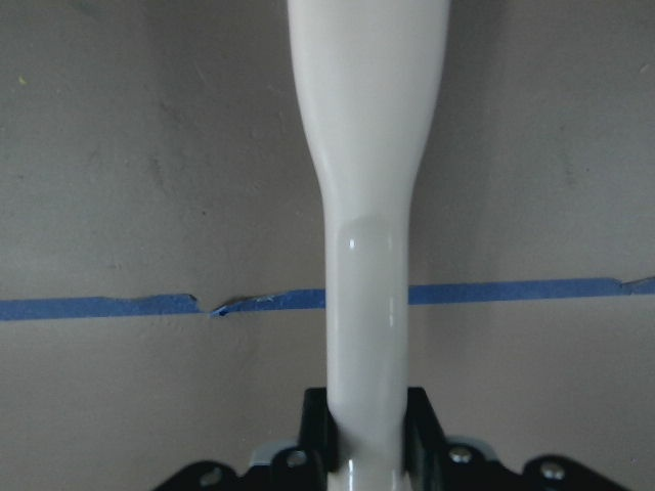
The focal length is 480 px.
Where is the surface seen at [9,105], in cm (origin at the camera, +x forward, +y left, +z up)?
(16.6, 11.2, 5.0)

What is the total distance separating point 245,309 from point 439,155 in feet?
0.340

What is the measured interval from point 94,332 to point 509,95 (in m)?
0.195

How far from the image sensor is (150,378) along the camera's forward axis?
0.717ft

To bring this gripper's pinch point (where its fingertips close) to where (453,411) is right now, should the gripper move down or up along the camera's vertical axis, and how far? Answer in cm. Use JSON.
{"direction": "down", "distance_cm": 2.6}

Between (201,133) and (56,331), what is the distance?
0.110 m

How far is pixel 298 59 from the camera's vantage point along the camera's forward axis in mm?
121

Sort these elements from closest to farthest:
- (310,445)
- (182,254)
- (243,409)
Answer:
(310,445) → (182,254) → (243,409)

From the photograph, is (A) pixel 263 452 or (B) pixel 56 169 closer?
(B) pixel 56 169

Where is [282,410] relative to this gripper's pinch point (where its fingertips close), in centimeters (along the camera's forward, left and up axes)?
(7.2, 3.5, -2.2)

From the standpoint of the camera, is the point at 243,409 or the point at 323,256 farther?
the point at 243,409

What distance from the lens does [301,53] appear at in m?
0.119

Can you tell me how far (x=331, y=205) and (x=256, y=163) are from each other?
63mm

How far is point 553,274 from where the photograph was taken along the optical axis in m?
0.212

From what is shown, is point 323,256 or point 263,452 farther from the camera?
point 263,452

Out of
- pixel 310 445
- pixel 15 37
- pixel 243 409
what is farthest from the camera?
pixel 243 409

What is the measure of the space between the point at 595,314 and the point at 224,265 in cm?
17.2

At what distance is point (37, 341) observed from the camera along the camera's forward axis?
20.6 centimetres

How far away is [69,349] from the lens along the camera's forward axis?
0.684 feet

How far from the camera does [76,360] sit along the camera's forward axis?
21.1 centimetres

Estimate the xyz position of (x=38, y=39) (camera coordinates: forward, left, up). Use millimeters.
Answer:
(158, 97, 70)

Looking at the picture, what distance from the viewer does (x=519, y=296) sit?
0.215 m

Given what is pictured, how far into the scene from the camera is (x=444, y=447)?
11.8 centimetres

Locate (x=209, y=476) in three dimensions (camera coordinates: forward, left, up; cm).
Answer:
(10.4, 2.6, -5.0)

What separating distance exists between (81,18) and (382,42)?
10.7cm

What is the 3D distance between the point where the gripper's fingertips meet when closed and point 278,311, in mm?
66

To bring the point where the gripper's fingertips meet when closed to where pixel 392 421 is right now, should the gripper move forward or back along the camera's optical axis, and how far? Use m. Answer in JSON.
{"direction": "back", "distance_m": 0.026}
